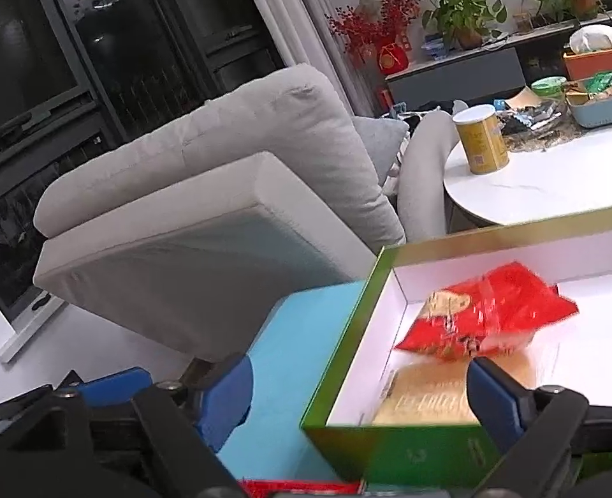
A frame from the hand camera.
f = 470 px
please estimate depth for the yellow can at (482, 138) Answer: Approximately 837 millimetres
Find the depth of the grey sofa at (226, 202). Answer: Approximately 511 millimetres
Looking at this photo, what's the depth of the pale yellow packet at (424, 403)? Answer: Approximately 309 millimetres
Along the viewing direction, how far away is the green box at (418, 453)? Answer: Approximately 261 millimetres
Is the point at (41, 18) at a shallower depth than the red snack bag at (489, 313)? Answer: No
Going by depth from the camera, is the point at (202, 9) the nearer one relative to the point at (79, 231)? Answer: No
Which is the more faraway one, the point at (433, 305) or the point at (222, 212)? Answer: The point at (222, 212)
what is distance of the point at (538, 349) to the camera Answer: Approximately 309 millimetres
